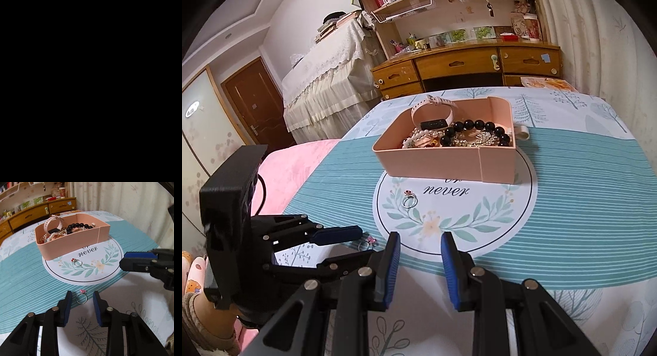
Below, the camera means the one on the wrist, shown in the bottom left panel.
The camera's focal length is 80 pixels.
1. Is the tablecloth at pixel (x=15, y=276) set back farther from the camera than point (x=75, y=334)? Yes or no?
Yes.
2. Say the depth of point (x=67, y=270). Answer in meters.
The depth is 0.155 m.
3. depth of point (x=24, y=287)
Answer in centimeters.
Maybe 12.5 cm.
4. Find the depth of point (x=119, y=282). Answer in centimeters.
It's roughly 14.6 cm from the lens.
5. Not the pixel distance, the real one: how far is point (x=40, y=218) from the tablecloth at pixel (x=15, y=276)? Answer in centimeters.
Looks like 91.7 cm.
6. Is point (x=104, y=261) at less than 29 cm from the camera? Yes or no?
Yes.
